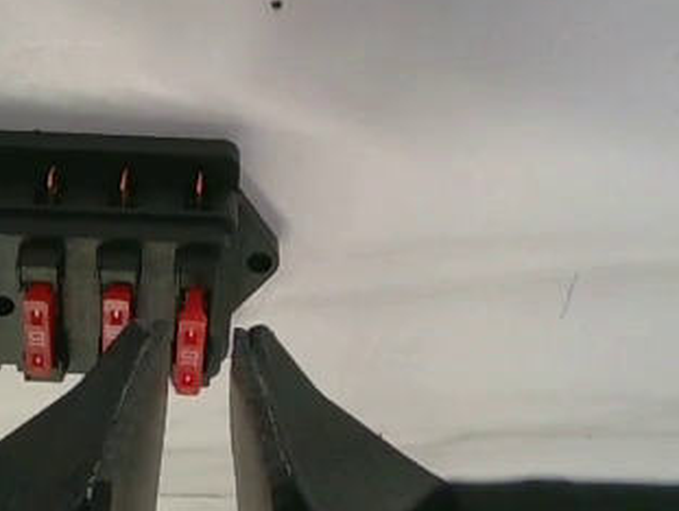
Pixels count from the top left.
[request] Work out how far the spot at pixel (527,241) is from the spot at pixel (201,68). Answer in centimeters. Answer in JSON.
[reply] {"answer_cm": 8.7}
[request] Taking 38 cm as the threshold, is the spot at pixel (201,68) beyond it from the camera? Answer in JSON.
[reply] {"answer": false}
[request] Give me the range from the camera to the spot at pixel (302,339). Answer in centimeters. Answer in JSON.
[reply] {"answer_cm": 21.6}
[request] What is the Euclidean distance between the spot at pixel (629,36) and the spot at pixel (302,339) (centimeters)? Answer in JSON.
[reply] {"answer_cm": 10.0}
[request] Estimate how far from the lens the spot at pixel (516,339) is. Answer in centimeters. Answer in JSON.
[reply] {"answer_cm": 22.5}
[request] Measure the spot at pixel (516,339) to the spot at pixel (149,9), straight line. Answer in centimeters. Answer in JSON.
[reply] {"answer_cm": 12.2}
